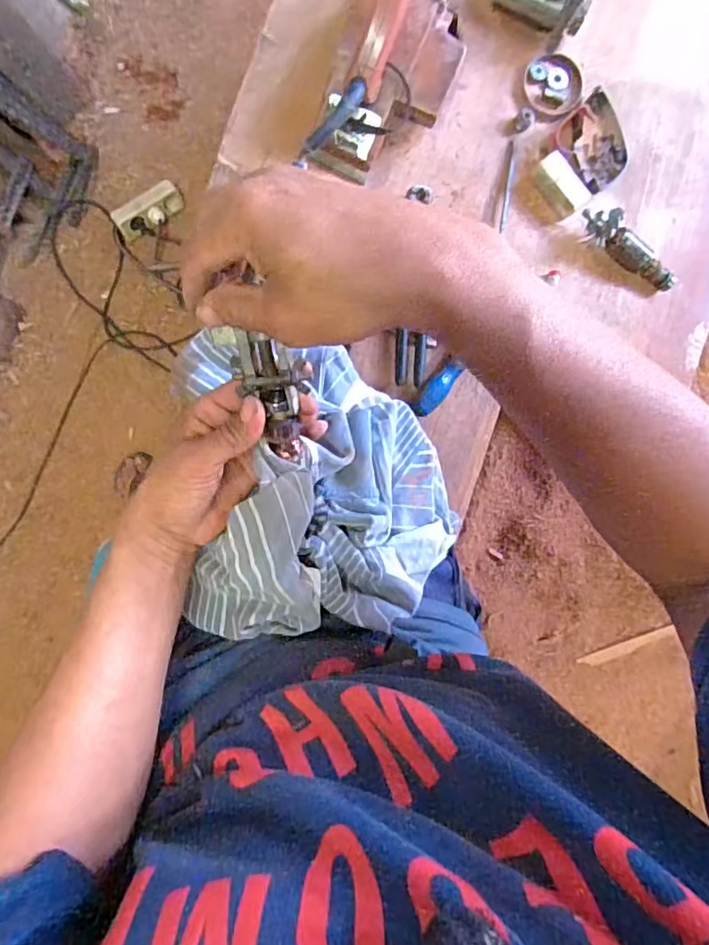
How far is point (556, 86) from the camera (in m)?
0.657
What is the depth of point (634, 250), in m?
0.640
